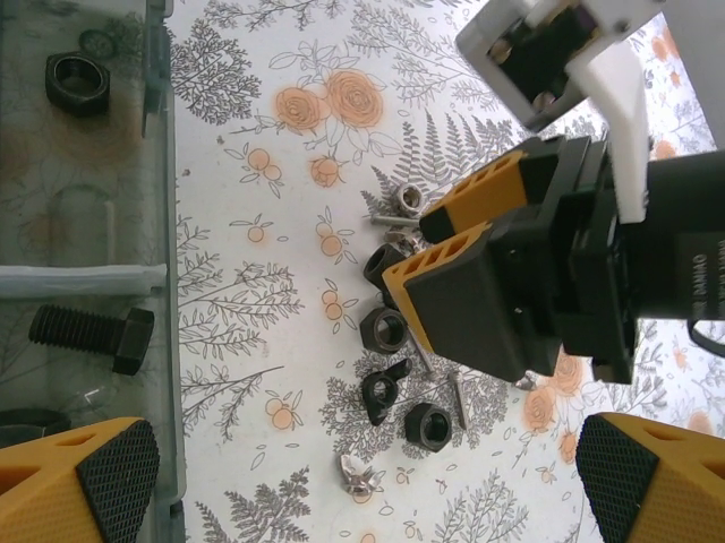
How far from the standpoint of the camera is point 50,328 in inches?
6.52

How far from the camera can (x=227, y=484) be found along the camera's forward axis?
0.203 meters

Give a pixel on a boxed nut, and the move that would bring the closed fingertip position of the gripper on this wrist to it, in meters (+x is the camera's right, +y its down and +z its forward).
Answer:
[77, 83], offset (-0.127, -0.119, 0.104)

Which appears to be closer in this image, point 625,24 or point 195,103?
point 625,24

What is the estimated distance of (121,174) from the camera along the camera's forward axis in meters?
0.206

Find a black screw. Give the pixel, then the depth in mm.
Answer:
(93, 335), 172 mm

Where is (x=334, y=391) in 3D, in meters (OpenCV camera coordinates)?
(-0.012, 0.064, 0.236)

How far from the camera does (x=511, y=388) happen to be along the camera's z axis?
0.295m

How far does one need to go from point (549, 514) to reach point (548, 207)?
0.241 m

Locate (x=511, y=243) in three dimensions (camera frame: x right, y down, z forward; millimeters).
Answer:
(49, -9, 141)

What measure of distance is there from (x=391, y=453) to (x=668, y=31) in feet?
1.905

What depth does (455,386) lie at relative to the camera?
270 millimetres

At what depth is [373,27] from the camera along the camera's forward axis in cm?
29.8

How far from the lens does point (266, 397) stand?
0.219m

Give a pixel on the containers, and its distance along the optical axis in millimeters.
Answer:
(159, 283), 167 millimeters

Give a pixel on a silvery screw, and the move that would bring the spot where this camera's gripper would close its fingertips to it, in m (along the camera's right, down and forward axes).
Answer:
[455, 398], offset (0.058, 0.043, 0.178)

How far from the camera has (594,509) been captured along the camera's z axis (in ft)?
0.291

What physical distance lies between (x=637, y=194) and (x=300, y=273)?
0.159 meters

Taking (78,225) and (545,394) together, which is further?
(545,394)

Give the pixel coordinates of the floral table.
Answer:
(261, 136)

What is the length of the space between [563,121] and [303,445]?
1.102ft

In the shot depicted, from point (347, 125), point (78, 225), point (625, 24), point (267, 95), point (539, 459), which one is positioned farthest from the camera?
point (539, 459)
